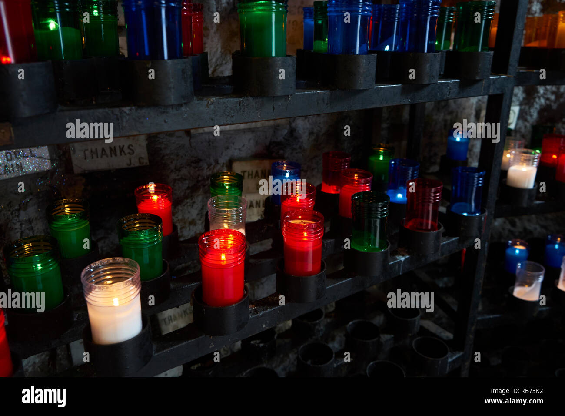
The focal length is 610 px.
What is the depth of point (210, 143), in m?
1.100
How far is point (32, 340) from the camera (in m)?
0.720
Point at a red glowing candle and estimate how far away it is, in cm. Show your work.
Position in the image: (222, 266)
Opposite edges: (222, 306), (223, 229)
Apparent size = √((223 - 222)² + (306 - 229)²) = 77 px
Actual size ≈ 9.4 cm
Distance = focal length · actual size / apparent size = 610 · 9.4 / 77 = 74.5 cm
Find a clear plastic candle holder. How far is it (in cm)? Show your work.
Position in the image: (113, 299)
Opposite edges: (111, 258), (115, 343)
Apparent size = √((115 - 111)² + (343 - 258)²) = 85 px
Actual size ≈ 9.5 cm
Distance = focal length · actual size / apparent size = 610 · 9.5 / 85 = 68.2 cm
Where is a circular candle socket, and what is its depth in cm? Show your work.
Position in the image: (120, 353)
Opposite edges: (90, 358), (152, 347)
Apparent size = √((152 - 90)² + (358 - 347)²) = 63 px
Actual size ≈ 7.2 cm
Distance = focal length · actual size / apparent size = 610 · 7.2 / 63 = 69.7 cm
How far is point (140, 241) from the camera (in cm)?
76.3
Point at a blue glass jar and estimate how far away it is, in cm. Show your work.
Position in the image: (466, 190)
Opposite edges: (465, 214), (469, 167)
Apparent size = √((469 - 465)² + (214 - 167)²) = 47 px
Actual size ≈ 7.8 cm
Distance = focal length · actual size / apparent size = 610 · 7.8 / 47 = 101.2 cm
